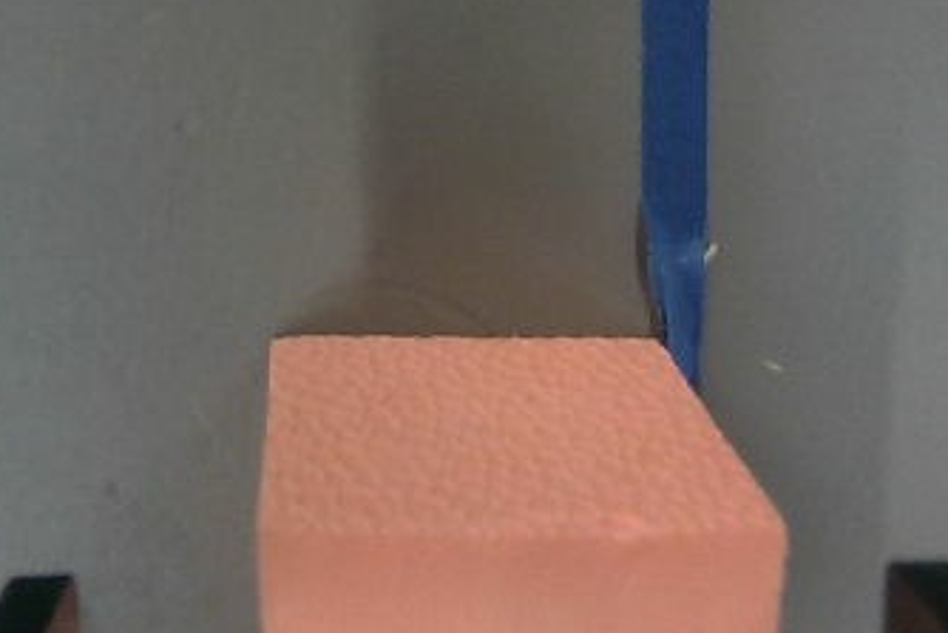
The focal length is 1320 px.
**In this image, is the small orange matte foam cube at pixel x=523, y=552 less than 4.6 centimetres from the tips of the fingers? Return a boolean.**
true

